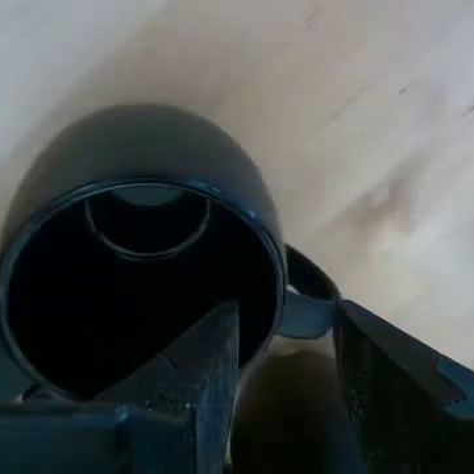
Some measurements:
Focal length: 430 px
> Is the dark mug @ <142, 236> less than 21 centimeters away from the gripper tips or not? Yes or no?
Yes.
